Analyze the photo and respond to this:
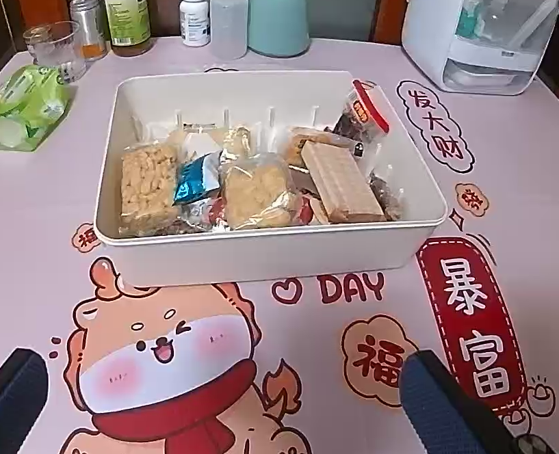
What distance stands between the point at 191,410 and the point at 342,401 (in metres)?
0.126

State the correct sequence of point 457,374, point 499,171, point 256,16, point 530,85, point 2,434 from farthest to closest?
1. point 530,85
2. point 256,16
3. point 499,171
4. point 457,374
5. point 2,434

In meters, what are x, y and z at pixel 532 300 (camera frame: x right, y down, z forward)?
(0.296, 0.081, 0.419)

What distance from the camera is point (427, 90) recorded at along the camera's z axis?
2.168 ft

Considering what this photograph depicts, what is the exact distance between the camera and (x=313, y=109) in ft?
1.730

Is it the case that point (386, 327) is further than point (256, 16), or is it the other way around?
point (256, 16)

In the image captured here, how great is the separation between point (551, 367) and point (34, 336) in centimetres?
52.6

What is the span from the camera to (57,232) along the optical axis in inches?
16.03

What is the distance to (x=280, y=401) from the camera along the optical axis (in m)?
0.328

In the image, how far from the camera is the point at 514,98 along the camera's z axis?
700 millimetres

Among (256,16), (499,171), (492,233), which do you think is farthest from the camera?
(256,16)

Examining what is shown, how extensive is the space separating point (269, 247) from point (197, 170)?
109mm

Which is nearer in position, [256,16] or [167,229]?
[167,229]

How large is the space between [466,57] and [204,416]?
626 mm

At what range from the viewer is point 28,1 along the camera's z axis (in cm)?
58.1

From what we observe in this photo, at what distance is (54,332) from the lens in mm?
338

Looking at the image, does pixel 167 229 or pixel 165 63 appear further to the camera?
pixel 165 63

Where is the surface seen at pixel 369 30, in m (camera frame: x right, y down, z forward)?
(0.194, -0.396, 0.780)

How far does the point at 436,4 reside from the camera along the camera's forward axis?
57.2 cm

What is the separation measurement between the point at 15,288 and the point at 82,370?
0.120 metres

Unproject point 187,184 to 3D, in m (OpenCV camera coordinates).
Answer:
(-0.085, -0.039, 0.384)

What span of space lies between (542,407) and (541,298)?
0.133 m

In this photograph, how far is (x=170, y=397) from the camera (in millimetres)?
318
